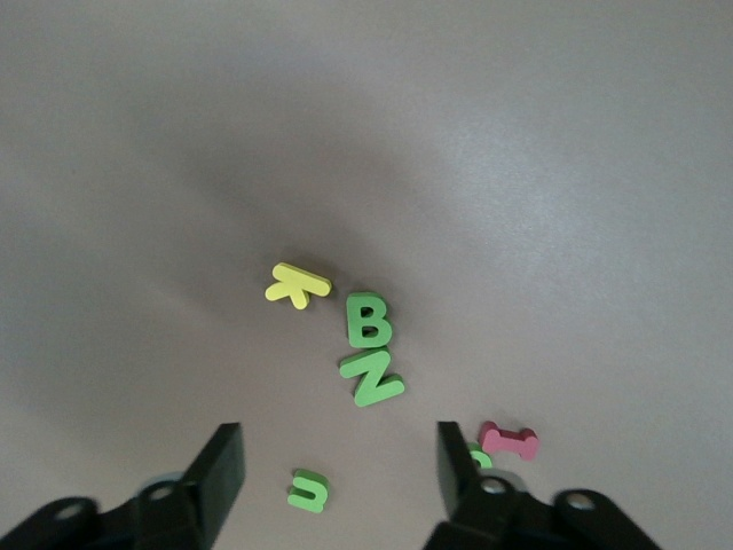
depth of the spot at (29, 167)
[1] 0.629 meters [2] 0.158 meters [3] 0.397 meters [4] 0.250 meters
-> 4
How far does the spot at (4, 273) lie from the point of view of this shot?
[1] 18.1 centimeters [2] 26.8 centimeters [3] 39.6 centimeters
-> 2
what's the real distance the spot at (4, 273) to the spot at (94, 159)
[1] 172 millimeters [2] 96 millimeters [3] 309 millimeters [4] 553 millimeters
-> 2
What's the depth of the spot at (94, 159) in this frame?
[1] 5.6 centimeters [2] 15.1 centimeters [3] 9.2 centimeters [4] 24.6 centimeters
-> 4
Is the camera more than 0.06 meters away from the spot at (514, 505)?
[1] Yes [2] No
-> 1
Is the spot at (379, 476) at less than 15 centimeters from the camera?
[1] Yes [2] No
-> 2
